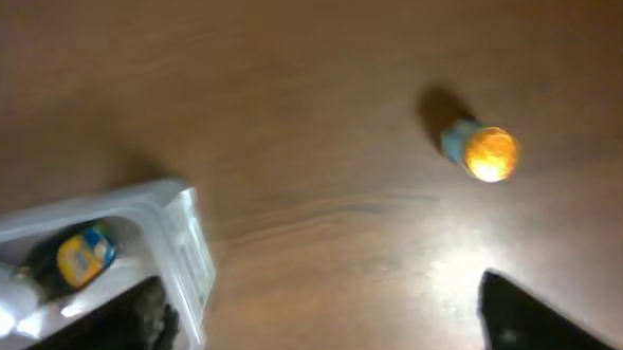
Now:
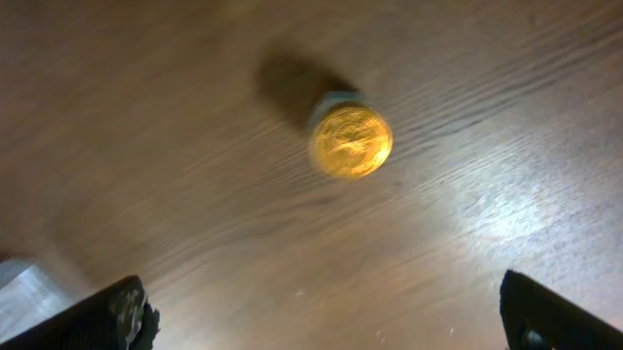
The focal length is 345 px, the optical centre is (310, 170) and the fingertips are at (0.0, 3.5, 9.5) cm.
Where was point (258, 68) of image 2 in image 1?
[421, 92]
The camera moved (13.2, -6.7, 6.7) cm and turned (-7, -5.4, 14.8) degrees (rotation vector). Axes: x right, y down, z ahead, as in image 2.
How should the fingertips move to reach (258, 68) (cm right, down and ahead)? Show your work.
Match in image 1: (421, 92)
Lens distortion: small
Corrected for the turn = (421, 92) rotated by (7, 5.4, -14.8) degrees = (432, 11)
Disparity in x = 432 − 258 = 174 px
Pixels from centre = 432 − 310 = 122 px
Depth = (focal length × move right − pixels from centre × move ahead) ÷ disparity = (345 × 13.2 − 122 × 6.7) ÷ 174 = (4554 − 817.4) ÷ 174 = 3736.6 ÷ 174 = 21.5 cm
Right of the camera = (x − centre x) × depth ÷ focal length = (258 − 310) × 21.5 ÷ 345 = -3.2 cm
Down from the camera = (y − centre y) × depth ÷ focal length = (68 − 170) × 21.5 ÷ 345 = -6.4 cm
Offset = (right, down, depth) − fingertips = (-3.2, -6.4, 21.5) − (0.0, 3.5, 9.5) = (-3.2, -9.9, 12.0) cm
Between the fingers? no
